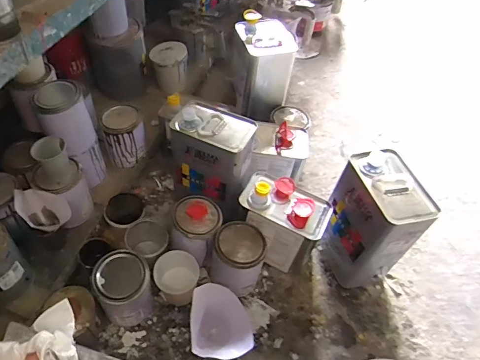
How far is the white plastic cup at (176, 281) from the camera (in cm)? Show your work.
Opposite edges: (176, 250), (177, 306)
True size: about 12.0 cm
Apparent size = sqrt((177 - 176)^2 + (306 - 250)^2) = 56 px
Focal length: about 380 px
Distance = focal length * true size / apparent size = 380 * 12.0 / 56 = 81.4 cm
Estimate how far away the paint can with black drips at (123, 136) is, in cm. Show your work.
Opposite edges: (123, 104), (123, 168)
True size: about 16.3 cm
Apparent size = 168 - 104 = 64 px
Distance = focal length * true size / apparent size = 380 * 16.3 / 64 = 96.8 cm
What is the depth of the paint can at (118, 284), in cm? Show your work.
Opposite edges: (121, 249), (122, 327)
True size: about 15.7 cm
Apparent size = sqrt((122 - 121)^2 + (327 - 249)^2) = 78 px
Distance = focal length * true size / apparent size = 380 * 15.7 / 78 = 76.5 cm
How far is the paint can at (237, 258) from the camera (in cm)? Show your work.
Opposite edges: (238, 221), (238, 297)
True size: about 16.2 cm
Apparent size = 297 - 221 = 76 px
Distance = focal length * true size / apparent size = 380 * 16.2 / 76 = 81.0 cm
